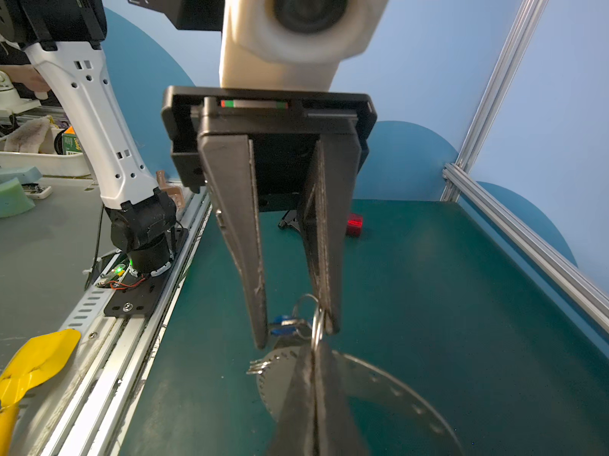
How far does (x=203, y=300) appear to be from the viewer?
45.3 centimetres

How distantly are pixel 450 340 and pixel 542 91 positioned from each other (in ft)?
1.779

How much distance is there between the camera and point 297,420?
6.8 cm

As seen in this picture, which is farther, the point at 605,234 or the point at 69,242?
the point at 69,242

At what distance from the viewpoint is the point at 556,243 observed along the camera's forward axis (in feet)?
1.756

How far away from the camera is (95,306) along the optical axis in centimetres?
42.6

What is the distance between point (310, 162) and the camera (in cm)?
13.1

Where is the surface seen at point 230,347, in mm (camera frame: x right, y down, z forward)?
(-111, 166, 395)

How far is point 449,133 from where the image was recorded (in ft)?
2.334

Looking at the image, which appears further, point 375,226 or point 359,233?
point 375,226

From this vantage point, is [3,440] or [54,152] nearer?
[3,440]

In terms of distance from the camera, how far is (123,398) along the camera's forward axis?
339mm

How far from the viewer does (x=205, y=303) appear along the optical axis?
1.476 feet

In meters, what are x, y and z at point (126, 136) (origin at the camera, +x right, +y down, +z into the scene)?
(-0.254, -0.123, 0.364)

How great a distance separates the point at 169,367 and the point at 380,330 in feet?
1.062

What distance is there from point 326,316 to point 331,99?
0.097m

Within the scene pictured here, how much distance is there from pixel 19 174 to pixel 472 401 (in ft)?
3.206
